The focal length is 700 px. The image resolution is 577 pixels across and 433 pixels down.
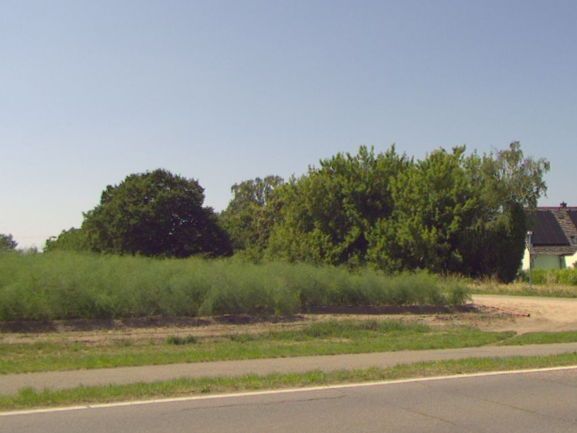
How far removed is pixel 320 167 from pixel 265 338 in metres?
51.7

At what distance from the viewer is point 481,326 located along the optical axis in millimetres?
20629

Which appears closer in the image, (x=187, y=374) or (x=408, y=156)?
(x=187, y=374)

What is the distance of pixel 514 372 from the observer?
370 inches

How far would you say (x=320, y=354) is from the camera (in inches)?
543

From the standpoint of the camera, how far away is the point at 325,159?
68383mm

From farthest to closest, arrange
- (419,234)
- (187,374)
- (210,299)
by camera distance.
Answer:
(419,234), (210,299), (187,374)

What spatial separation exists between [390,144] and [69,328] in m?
55.6

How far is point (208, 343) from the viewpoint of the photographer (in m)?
16.4

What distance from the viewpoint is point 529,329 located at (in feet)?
63.9

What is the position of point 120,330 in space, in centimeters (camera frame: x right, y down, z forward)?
(-413, 270, 1687)

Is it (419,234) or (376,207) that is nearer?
(419,234)

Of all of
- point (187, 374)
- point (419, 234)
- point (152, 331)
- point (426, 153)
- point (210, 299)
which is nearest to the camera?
point (187, 374)

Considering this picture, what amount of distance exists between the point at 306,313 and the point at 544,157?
44.5 metres

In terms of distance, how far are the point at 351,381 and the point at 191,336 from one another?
9260 millimetres

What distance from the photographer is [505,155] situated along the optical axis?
61.0 m

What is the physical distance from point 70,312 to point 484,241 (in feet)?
156

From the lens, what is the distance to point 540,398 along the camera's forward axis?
25.0ft

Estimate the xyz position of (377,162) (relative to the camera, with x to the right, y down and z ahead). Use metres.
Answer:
(8.29, -4.81, 65.61)

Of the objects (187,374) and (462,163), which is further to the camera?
(462,163)

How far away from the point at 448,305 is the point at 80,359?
16914 mm

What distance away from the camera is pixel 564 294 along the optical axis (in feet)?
117

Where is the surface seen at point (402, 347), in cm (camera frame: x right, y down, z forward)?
(256, 283, 1560)
